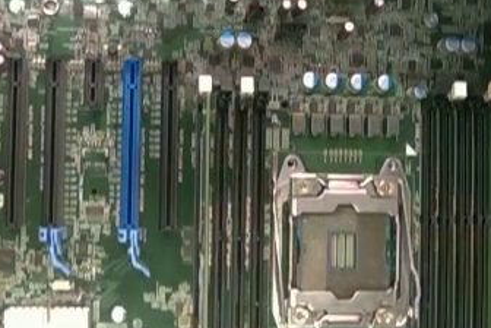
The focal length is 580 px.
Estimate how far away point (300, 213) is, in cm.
30.9
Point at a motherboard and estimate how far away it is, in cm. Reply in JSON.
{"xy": [221, 182], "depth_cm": 31.2}
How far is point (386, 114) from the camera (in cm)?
31.7
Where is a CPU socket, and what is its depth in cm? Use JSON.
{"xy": [345, 274], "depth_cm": 31.3}
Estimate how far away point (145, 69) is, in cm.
31.4
